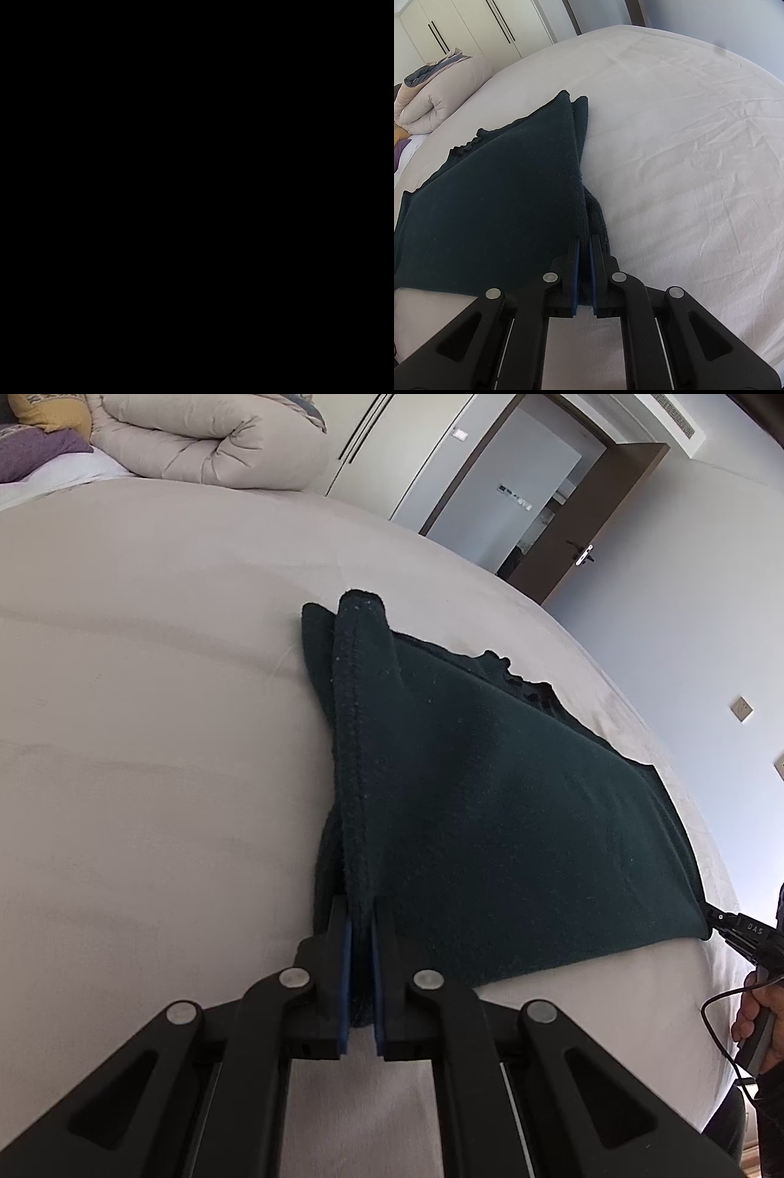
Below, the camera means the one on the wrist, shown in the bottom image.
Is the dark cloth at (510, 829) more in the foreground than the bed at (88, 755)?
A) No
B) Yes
A
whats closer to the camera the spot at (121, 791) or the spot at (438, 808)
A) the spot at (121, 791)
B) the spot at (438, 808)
A
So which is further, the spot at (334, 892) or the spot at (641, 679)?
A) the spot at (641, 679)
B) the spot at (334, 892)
A
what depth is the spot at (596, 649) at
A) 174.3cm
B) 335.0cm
A
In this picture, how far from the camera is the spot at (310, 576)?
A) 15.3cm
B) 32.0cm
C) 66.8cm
B
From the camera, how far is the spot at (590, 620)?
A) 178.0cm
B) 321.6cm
A
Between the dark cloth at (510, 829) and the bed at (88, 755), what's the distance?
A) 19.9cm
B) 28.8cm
A
